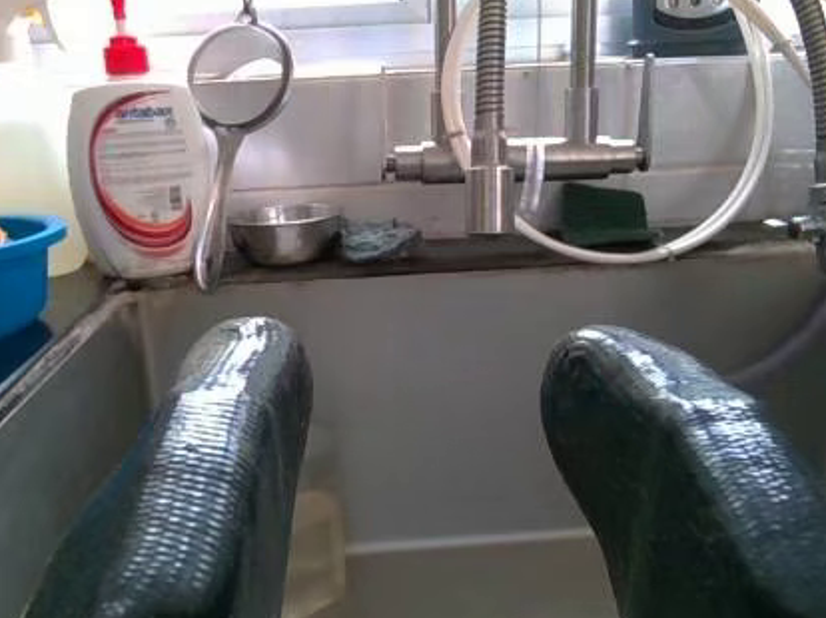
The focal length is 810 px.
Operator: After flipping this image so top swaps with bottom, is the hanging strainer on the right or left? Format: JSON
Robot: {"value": "left"}
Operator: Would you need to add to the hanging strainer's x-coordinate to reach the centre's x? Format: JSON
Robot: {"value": "yes"}
